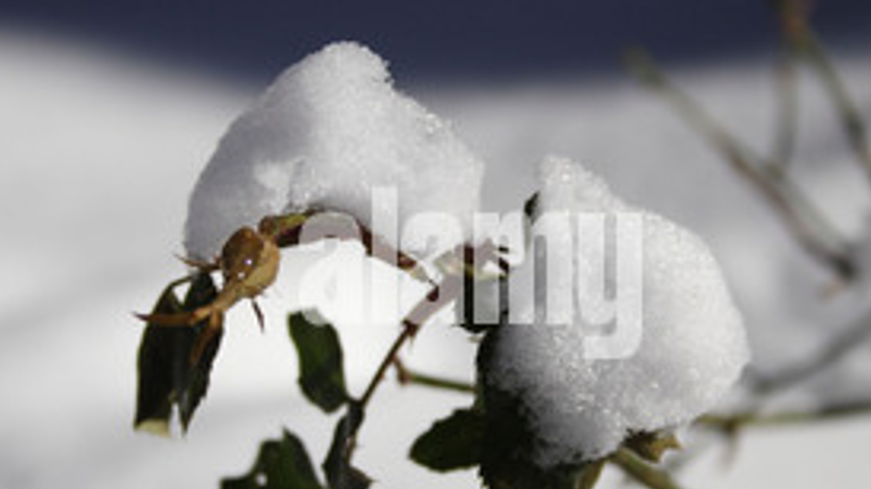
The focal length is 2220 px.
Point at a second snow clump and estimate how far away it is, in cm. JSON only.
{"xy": [624, 350], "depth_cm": 41.4}
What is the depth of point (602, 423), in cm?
40.0
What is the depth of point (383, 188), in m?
0.419
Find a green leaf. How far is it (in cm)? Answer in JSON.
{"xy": [173, 360], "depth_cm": 42.8}
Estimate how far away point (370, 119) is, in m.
0.437
